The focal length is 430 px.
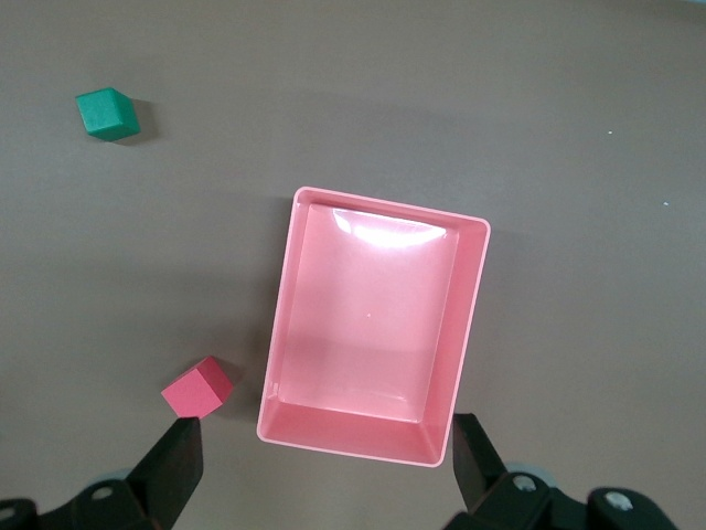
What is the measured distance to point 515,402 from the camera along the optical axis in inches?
25.23

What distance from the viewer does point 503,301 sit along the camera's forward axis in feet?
2.052

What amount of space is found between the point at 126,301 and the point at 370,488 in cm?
45.8

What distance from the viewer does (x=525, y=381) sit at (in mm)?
638

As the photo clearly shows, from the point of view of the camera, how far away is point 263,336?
0.624m

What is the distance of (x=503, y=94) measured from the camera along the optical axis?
59.6 centimetres

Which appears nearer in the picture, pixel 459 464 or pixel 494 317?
pixel 459 464

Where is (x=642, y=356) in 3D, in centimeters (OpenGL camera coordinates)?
(43.3, -13.5, -63.8)

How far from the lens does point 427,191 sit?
23.93 inches

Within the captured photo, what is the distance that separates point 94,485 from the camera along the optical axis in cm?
10.4

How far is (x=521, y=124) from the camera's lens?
0.601 m

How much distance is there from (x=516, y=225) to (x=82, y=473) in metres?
0.745

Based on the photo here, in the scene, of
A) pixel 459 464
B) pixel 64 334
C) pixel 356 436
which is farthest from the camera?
pixel 64 334

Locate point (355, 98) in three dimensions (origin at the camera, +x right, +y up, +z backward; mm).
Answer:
(0, 234, -593)

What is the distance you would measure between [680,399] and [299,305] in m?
0.595

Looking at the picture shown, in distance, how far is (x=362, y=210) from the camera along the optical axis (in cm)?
59.6

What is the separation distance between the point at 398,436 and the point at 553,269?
0.328 m

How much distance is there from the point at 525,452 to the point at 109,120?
75.2 cm

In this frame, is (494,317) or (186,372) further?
(494,317)

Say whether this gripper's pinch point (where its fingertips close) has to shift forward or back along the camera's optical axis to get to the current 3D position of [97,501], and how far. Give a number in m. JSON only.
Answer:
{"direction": "back", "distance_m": 0.064}

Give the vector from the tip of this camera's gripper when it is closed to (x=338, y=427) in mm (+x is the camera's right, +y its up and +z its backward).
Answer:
(-14, -165, -430)

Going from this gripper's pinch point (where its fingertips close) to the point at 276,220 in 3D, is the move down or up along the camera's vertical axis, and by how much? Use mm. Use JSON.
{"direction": "up", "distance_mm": 126}

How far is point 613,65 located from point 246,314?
630 millimetres

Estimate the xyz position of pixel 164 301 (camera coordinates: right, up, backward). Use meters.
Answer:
(-0.276, -0.051, -0.616)

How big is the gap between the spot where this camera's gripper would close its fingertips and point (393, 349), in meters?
0.472

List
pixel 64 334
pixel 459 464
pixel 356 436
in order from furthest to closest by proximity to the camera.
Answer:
pixel 64 334 → pixel 356 436 → pixel 459 464

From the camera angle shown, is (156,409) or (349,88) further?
(156,409)
